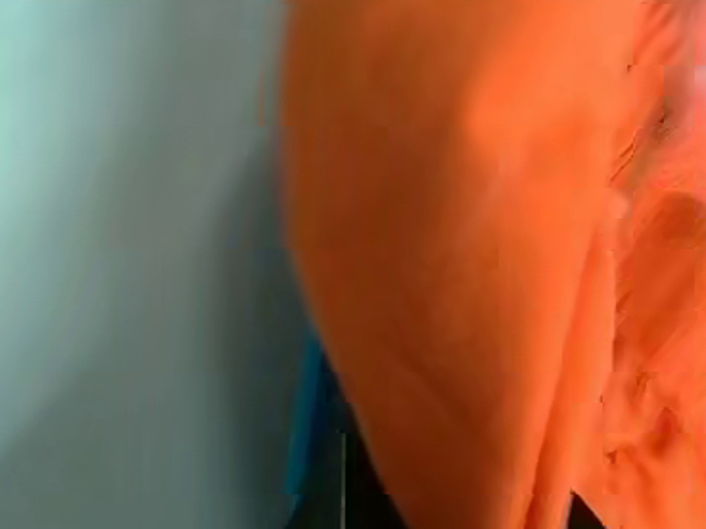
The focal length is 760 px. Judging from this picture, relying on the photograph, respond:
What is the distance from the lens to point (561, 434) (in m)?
0.061

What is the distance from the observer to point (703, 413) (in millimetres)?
129

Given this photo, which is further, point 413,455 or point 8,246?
point 8,246

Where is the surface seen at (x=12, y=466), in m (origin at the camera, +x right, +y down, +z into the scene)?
(-0.042, 0.025, 0.093)

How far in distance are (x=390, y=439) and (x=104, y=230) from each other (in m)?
0.058

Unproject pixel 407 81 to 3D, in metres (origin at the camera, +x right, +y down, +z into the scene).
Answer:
(0.005, -0.016, 0.070)

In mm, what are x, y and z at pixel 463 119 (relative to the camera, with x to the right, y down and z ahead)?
(9, -12, 66)

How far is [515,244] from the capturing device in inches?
2.46

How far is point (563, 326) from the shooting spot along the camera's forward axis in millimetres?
63

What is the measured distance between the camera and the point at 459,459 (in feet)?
0.199

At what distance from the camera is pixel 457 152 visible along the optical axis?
0.065 meters

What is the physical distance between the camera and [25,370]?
9.6 cm

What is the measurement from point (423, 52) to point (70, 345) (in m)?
0.060

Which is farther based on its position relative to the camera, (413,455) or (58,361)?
(58,361)

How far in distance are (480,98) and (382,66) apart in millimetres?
10

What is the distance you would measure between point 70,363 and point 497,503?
0.209 feet

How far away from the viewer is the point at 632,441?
118 mm

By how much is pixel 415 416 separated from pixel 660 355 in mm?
76

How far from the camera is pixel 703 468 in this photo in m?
0.127
